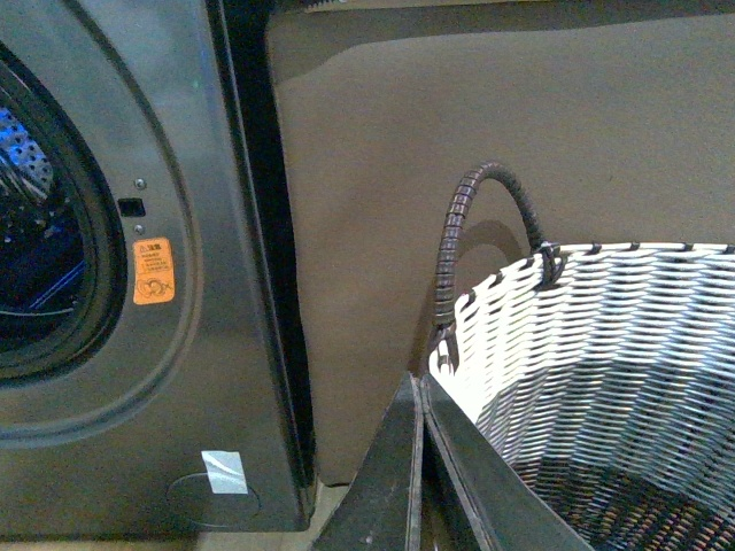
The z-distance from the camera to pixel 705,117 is 11 in.
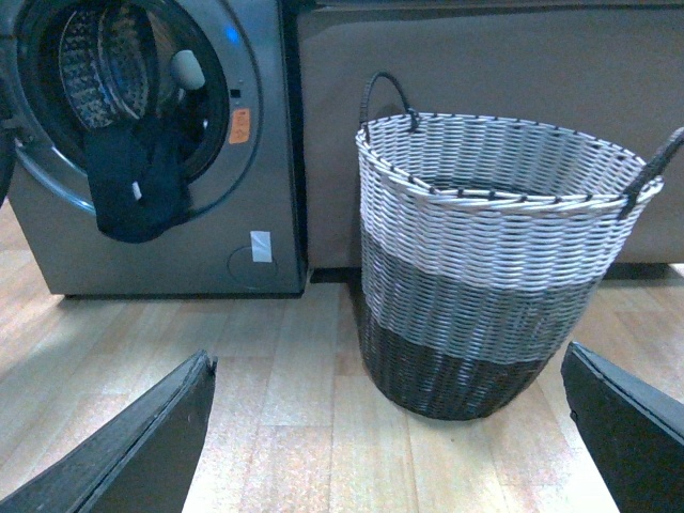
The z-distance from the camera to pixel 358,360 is 34 in.
